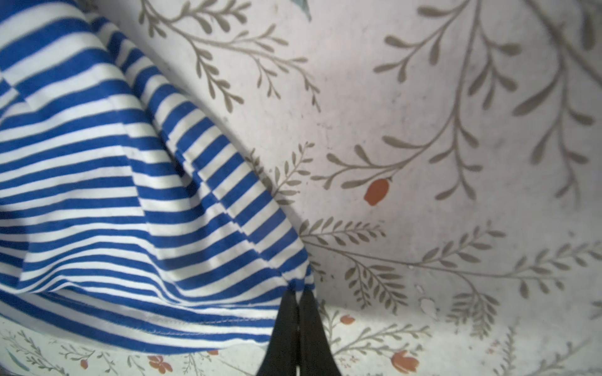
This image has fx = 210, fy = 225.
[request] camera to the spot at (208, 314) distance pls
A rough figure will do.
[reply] 11 centimeters
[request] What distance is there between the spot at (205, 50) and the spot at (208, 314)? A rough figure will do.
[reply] 12 centimeters
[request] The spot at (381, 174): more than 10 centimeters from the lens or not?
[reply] no
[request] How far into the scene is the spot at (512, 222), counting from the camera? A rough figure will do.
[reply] 7 centimeters
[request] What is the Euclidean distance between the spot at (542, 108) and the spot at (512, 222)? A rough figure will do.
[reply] 4 centimeters
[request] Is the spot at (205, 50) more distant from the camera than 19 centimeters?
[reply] no
